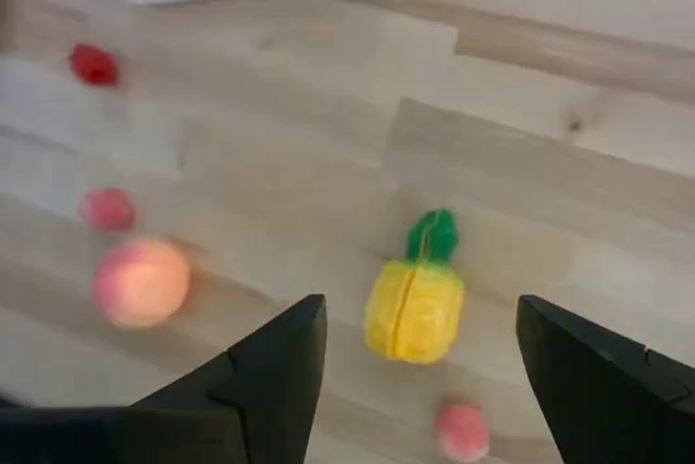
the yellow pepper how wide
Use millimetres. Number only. 43
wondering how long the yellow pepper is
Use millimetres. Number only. 79
